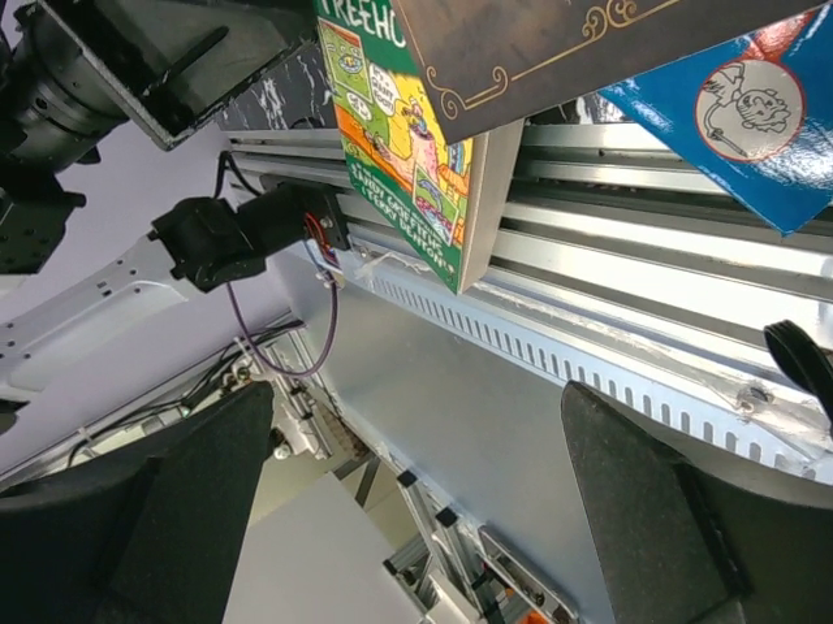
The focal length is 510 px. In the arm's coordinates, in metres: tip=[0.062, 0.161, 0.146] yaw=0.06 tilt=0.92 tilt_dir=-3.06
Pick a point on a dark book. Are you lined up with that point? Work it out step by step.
Dark book: pixel (499, 61)
Spot straight below the gripper: (700, 194)
Gap right in the image ≈ -0.028 m
Gap up in the image ≈ 0.069 m
Image right, in the arm's axes = (cos(yaw), sin(yaw)) = (cos(0.06), sin(0.06)) = (0.998, 0.060)
Image up, in the arm's axes = (-sin(yaw), cos(yaw)) = (-0.060, 0.998)
Move = gap right * image right + gap up * image up = -0.028 * (0.998, 0.060) + 0.069 * (-0.060, 0.998) = (-0.032, 0.067) m
Goal = tip + move = (0.062, 0.161) + (-0.032, 0.067) = (0.030, 0.228) m
Length of the move = sqrt((-0.032)^2 + 0.067^2) = 0.074 m
Lined up (within 0.02 m)? 0.074 >= 0.02, so no
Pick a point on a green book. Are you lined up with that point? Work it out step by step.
Green book: pixel (440, 191)
Spot straight below the gripper: (700, 194)
Gap right in the image ≈ -0.110 m
Gap up in the image ≈ -0.043 m
Image right, in the arm's axes = (cos(yaw), sin(yaw)) = (cos(0.06), sin(0.06)) = (0.998, 0.060)
Image up, in the arm's axes = (-sin(yaw), cos(yaw)) = (-0.060, 0.998)
Move = gap right * image right + gap up * image up = -0.110 * (0.998, 0.060) + (-0.043) * (-0.060, 0.998) = (-0.107, -0.050) m
Goal = tip + move = (0.062, 0.161) + (-0.107, -0.050) = (-0.045, 0.111) m
Length of the move = sqrt((-0.107)^2 + (-0.050)^2) = 0.118 m
Lined up (within 0.02 m)? 0.118 >= 0.02, so no
